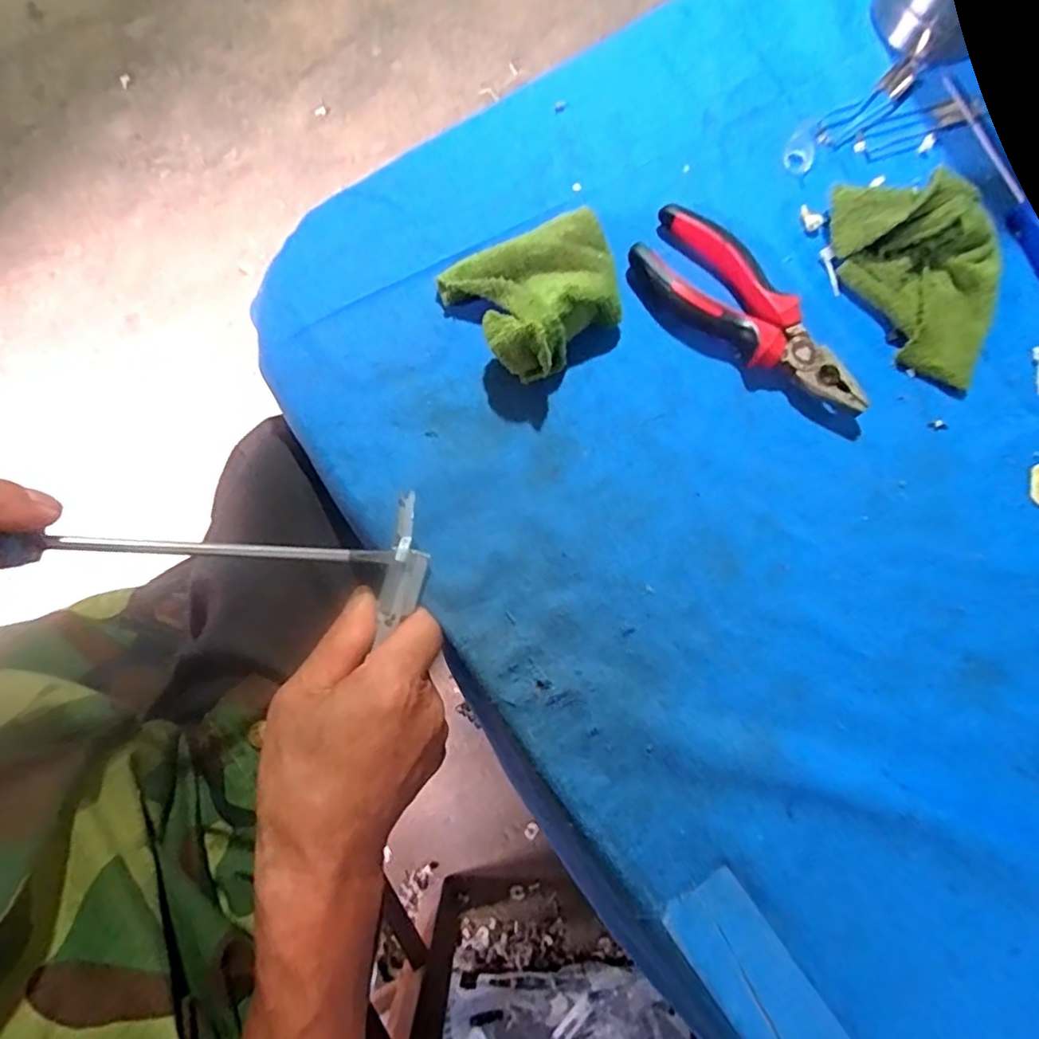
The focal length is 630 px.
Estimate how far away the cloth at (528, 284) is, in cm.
35.3
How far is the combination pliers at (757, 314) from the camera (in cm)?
36.8
